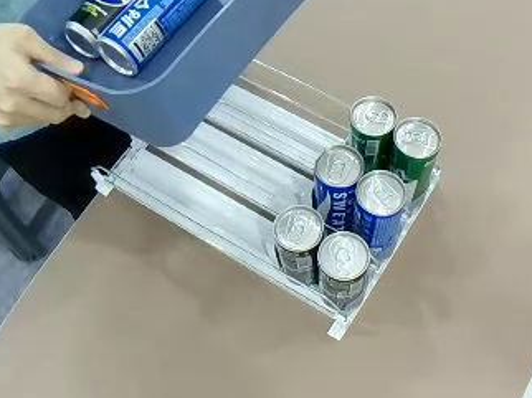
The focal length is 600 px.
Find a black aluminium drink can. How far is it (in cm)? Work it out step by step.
Location: (298, 223)
Endpoints: (274, 240), (317, 246)
Size in the image = √((317 - 274)² + (246 - 240)²) = 43 px
Actual size ≈ 4.3 cm
Distance = focal length × actual size / size in the image = 600 × 4.3 / 43 = 60.0 cm
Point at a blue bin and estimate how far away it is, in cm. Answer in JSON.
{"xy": [180, 66], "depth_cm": 46.7}
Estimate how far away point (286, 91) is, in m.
0.811
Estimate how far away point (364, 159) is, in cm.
65.8
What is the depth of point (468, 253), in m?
0.718
